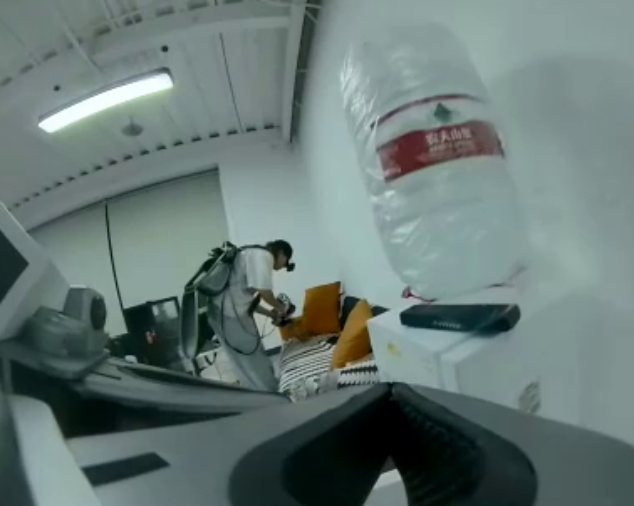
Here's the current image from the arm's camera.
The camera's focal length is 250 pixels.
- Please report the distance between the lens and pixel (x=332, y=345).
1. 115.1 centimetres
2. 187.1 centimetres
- 2.
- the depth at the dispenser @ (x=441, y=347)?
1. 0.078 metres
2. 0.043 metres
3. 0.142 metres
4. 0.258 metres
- 4.
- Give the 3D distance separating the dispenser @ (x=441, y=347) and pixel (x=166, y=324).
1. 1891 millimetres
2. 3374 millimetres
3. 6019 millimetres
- 2.
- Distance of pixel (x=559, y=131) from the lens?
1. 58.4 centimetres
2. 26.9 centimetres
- 2.
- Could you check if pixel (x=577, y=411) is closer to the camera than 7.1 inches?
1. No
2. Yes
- 1.
